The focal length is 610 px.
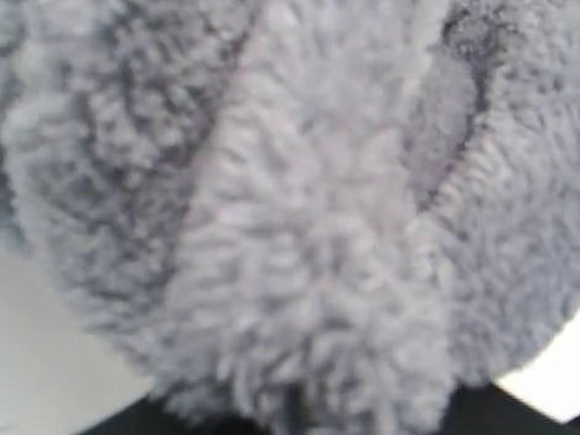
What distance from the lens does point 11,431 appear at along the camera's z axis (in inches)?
7.47

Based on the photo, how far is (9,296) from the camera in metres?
0.184

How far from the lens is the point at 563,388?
196 millimetres

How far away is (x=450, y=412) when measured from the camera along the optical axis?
6.5cm

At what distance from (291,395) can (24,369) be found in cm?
15.2

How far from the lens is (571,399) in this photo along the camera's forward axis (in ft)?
0.644

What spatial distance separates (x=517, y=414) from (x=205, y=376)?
0.032 m

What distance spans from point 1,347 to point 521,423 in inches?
6.46

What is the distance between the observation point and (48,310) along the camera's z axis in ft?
0.606

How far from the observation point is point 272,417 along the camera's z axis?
0.059 meters

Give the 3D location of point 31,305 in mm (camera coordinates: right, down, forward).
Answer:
(-75, 25, 184)

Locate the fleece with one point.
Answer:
(316, 145)

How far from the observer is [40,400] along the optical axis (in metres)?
0.189

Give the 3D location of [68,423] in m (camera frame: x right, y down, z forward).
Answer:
(-0.065, 0.060, 0.190)
